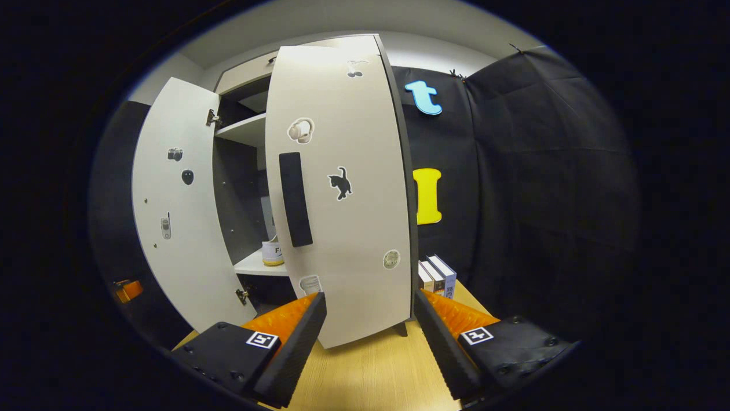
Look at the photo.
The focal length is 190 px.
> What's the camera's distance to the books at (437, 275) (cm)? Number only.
46.8
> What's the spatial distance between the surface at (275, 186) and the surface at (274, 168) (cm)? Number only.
3.1
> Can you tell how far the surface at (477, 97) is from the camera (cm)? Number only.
81.8
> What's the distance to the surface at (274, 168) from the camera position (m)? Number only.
0.250
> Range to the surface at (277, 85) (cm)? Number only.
23.1
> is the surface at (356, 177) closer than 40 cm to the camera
Yes
